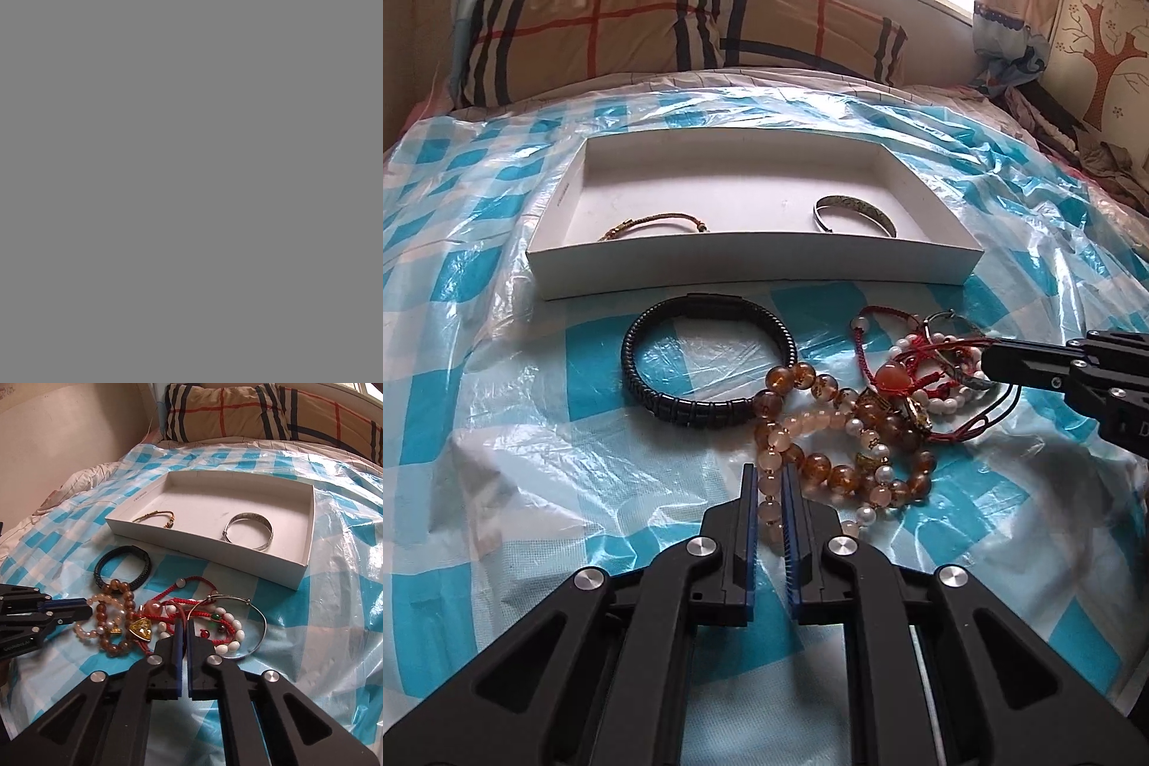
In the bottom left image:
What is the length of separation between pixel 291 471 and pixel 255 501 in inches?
8.77

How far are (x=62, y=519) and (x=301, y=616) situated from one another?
549 mm

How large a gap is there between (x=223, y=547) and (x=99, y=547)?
20.2 centimetres

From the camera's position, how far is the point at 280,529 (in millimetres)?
206

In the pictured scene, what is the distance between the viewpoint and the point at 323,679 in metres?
0.089

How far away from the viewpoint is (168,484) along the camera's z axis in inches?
13.90

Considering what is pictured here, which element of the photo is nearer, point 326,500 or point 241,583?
point 241,583

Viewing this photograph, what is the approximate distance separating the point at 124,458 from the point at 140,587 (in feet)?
2.366

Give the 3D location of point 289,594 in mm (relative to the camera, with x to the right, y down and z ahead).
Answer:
(92, 17, 151)

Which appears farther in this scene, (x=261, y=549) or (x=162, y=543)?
(x=162, y=543)

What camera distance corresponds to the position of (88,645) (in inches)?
5.69

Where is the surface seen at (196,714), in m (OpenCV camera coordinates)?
(0.004, 0.089, 0.090)

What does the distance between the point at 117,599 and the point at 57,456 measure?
90.5 centimetres

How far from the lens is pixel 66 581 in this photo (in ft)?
0.694

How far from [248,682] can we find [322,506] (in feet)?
0.868

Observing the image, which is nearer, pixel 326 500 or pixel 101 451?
pixel 326 500

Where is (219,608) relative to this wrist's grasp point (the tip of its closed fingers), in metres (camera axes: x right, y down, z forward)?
(0.028, -0.011, 0.027)

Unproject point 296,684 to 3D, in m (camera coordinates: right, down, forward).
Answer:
(0.078, 0.079, 0.097)

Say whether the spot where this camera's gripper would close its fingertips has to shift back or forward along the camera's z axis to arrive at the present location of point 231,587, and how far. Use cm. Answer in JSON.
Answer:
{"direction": "forward", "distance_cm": 4.3}

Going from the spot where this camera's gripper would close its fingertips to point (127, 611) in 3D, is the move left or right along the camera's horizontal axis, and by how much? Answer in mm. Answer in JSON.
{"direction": "left", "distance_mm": 57}

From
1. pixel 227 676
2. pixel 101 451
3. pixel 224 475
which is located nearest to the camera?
pixel 227 676

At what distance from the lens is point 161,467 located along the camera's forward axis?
53.2 centimetres

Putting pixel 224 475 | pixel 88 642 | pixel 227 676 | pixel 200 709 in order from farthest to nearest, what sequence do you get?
pixel 224 475 → pixel 88 642 → pixel 200 709 → pixel 227 676

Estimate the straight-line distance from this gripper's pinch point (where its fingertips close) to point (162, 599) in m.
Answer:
0.056

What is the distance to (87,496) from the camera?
1.658ft

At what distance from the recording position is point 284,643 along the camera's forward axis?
121mm

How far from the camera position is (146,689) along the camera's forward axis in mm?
58
